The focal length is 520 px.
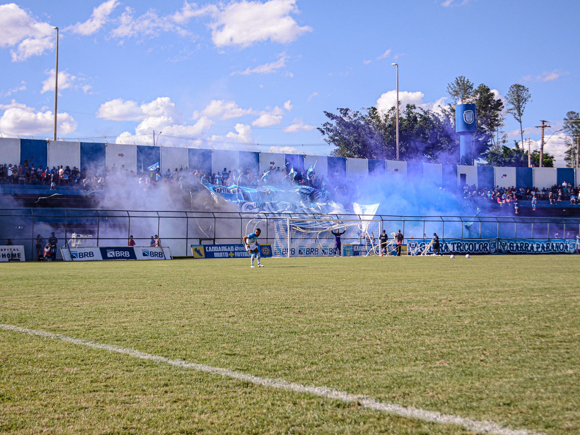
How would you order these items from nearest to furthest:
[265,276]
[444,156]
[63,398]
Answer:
[63,398]
[265,276]
[444,156]

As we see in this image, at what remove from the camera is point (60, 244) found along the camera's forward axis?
34.0 m

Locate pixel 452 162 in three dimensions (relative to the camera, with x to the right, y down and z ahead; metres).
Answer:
(22.06, -7.40, 70.88)

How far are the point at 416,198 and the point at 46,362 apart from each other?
170 ft

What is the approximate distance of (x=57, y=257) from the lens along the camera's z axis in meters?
32.3

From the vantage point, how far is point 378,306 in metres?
9.66

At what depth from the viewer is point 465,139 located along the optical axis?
2662 inches

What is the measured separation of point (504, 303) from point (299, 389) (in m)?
6.84

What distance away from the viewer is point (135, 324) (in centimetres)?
783

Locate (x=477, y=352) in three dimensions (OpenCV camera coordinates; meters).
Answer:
(2.08, 1.49, 5.80)

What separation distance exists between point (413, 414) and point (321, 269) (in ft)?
57.4

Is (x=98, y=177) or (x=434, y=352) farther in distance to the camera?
(x=98, y=177)

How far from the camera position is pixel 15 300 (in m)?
10.7

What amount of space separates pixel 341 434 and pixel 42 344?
442cm

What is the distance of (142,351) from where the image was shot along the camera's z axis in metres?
6.00

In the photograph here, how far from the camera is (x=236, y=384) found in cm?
469

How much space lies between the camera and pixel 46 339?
671 cm

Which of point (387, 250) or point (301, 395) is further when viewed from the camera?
point (387, 250)

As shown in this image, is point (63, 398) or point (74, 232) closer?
point (63, 398)

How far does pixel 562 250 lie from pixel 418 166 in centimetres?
2131

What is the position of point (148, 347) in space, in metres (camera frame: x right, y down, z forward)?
(-1.67, 1.53, 6.22)

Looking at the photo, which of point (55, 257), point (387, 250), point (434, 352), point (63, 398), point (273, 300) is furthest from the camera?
point (387, 250)

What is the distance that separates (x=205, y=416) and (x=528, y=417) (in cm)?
234
